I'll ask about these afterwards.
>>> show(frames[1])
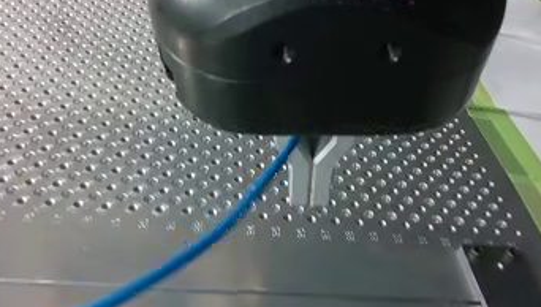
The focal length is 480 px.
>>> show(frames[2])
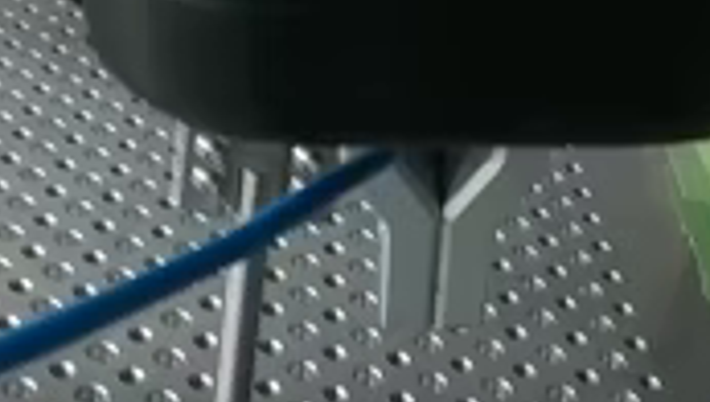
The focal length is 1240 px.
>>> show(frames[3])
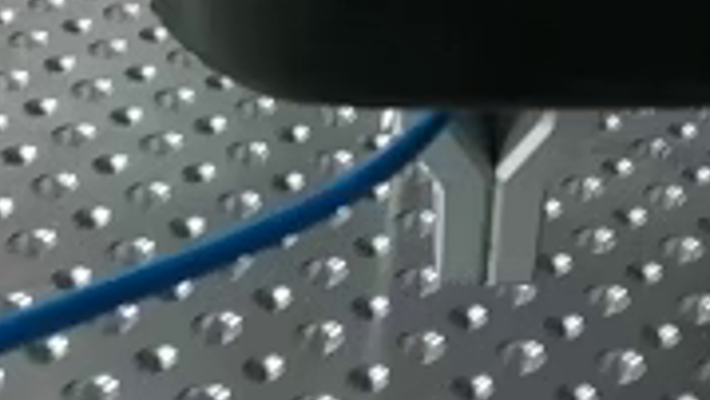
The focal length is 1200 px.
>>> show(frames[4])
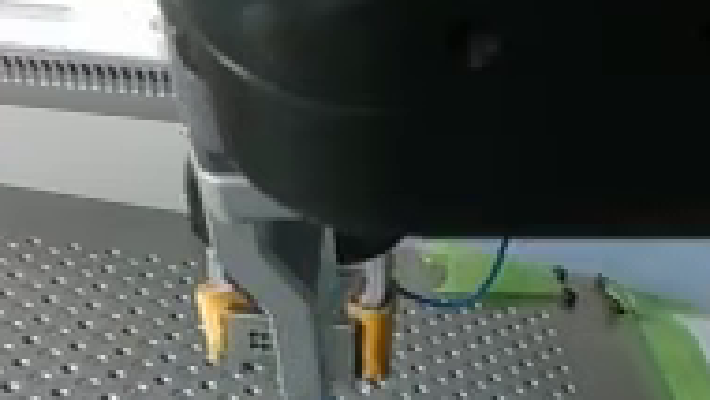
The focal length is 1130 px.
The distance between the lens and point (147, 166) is 75.9 centimetres.
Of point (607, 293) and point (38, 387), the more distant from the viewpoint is point (607, 293).
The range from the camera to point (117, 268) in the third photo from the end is 40.7 centimetres.
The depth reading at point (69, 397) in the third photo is 21.7 centimetres.
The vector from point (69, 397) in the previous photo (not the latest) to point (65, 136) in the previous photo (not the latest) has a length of 8.5 centimetres.
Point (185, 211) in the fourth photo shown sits 71.6 centimetres from the camera.
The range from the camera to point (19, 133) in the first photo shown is 41.1 centimetres.
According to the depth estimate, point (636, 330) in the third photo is 24.6 centimetres from the camera.
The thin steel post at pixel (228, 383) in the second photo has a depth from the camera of 26.9 centimetres.
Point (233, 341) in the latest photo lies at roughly 38.3 centimetres from the camera.
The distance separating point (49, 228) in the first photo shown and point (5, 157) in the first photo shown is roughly 8.9 centimetres.
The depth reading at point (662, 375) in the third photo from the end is 39.6 centimetres.
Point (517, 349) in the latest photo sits 59.8 centimetres from the camera.
